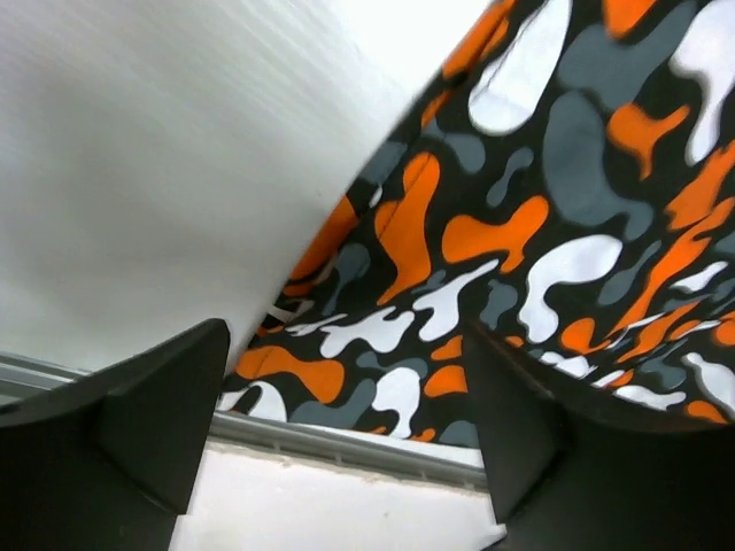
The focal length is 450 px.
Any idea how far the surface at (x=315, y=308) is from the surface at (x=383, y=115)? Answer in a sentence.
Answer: The direct distance between the surface at (x=315, y=308) and the surface at (x=383, y=115) works out to 9.1 centimeters.
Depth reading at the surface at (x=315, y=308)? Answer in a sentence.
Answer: As far as I can tell, the surface at (x=315, y=308) is 20.6 centimeters from the camera.
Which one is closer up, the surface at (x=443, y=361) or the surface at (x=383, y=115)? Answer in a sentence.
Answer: In the comparison between the surface at (x=443, y=361) and the surface at (x=383, y=115), the closer to the camera is the surface at (x=383, y=115).
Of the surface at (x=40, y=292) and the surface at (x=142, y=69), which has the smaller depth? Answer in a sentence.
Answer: Between the surface at (x=142, y=69) and the surface at (x=40, y=292), the nearer to the camera turns out to be the surface at (x=142, y=69).
